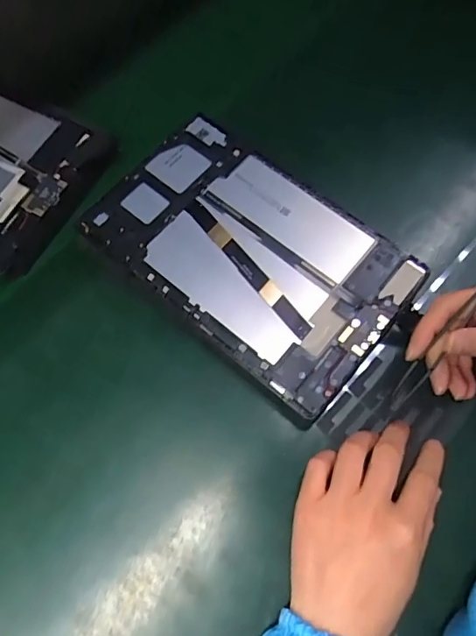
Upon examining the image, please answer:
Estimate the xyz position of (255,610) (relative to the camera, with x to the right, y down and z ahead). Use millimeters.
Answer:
(11, 188, 318)

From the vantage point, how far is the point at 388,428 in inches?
13.33

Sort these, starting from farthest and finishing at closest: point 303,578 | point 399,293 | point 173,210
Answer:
1. point 173,210
2. point 399,293
3. point 303,578

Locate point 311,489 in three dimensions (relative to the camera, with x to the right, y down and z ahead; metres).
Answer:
(0.047, 0.110, 0.316)

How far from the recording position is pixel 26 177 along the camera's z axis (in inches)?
16.42

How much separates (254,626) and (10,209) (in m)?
0.361

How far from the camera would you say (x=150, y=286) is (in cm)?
37.3

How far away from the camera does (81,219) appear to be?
393 millimetres

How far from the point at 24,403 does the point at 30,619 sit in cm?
14.4

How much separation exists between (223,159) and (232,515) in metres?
0.277

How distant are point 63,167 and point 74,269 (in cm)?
9.5

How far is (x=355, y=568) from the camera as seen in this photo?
28.6cm

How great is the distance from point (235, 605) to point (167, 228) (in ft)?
0.904

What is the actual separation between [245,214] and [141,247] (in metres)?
0.086

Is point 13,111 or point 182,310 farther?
point 13,111

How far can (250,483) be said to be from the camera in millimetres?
351

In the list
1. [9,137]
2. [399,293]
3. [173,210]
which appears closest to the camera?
[399,293]

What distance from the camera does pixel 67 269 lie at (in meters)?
0.394

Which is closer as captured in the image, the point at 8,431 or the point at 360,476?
the point at 360,476

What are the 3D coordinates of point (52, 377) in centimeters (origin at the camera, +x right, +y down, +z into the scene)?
(-14.2, 4.5, 37.7)

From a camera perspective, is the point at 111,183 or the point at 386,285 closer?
the point at 386,285

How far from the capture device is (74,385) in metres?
0.376

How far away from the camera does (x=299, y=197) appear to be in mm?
400
